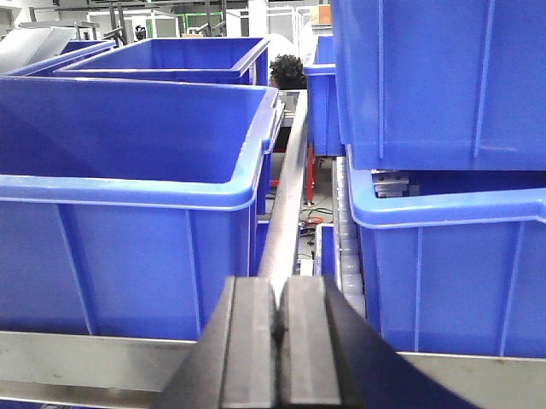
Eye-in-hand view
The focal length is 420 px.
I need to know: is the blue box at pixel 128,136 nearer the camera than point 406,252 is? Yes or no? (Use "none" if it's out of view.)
No.
